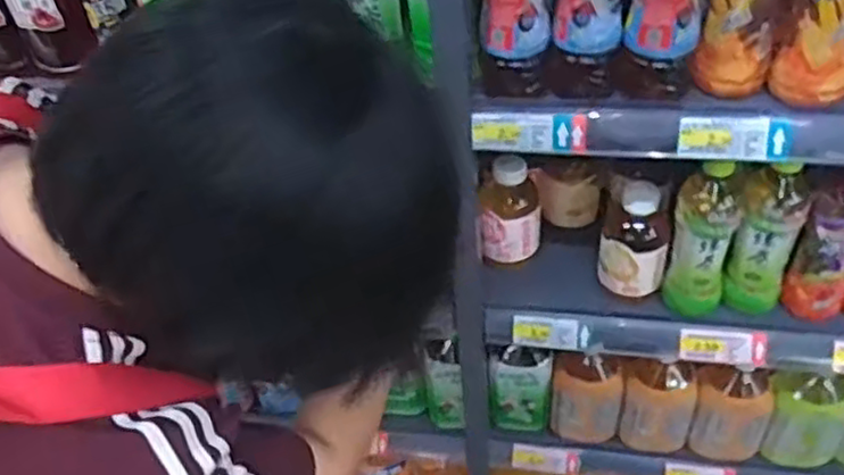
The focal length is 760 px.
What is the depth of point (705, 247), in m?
0.817
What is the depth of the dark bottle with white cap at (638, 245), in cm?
87.6
